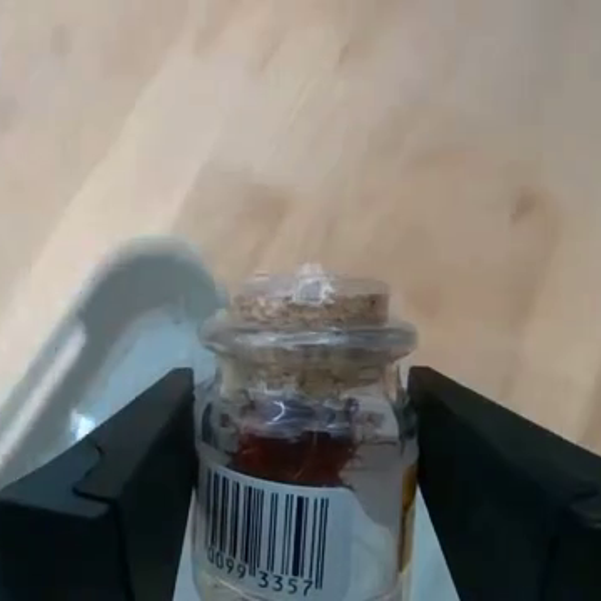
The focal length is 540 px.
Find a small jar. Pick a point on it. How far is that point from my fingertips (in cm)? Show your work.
Where the fingertips would meet: at (296, 400), depth ≈ 11.0 cm
Small jar: at (303, 416), depth ≈ 8.3 cm
Forward = object depth − fingertip depth = 8.3 − 11.0 = -2.7 cm
Right of the fingertips ≈ -0.1 cm
Down from the fingertips ≈ -0.2 cm
Distance = √(forward² + right² + down²) = √((-2.7)² + (-0.1)² + (-0.2)²) = 2.7 cm
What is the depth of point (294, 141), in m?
0.28
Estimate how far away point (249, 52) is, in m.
0.29
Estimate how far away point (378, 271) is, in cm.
27.6
